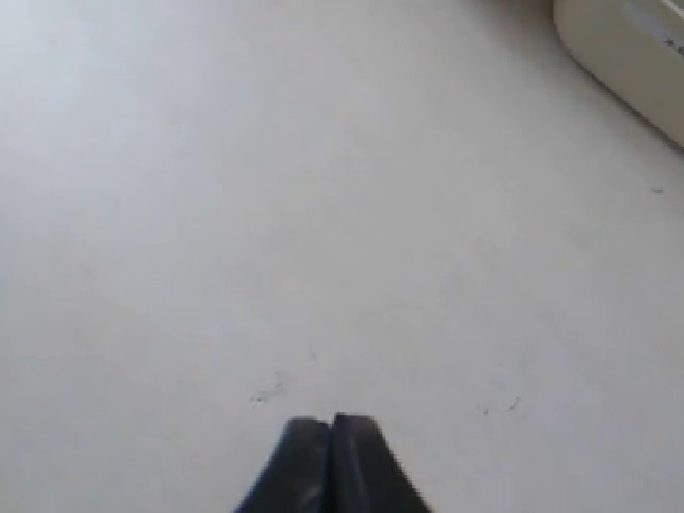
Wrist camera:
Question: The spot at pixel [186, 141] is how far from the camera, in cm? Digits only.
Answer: 43.9

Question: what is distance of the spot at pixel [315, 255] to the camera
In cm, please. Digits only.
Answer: 42.2

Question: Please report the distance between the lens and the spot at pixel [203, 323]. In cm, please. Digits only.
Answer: 41.0

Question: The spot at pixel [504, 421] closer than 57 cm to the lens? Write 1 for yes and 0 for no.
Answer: 1

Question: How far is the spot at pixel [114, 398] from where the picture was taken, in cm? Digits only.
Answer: 39.4

